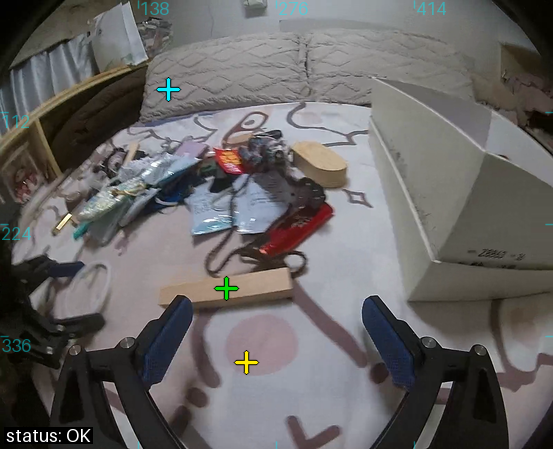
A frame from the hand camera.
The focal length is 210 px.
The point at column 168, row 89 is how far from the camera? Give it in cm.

approximately 57.0 centimeters

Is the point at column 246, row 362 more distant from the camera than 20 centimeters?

nope

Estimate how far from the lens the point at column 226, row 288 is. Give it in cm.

approximately 13.7 centimeters

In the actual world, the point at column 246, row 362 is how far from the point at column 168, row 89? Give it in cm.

approximately 86.7 centimeters

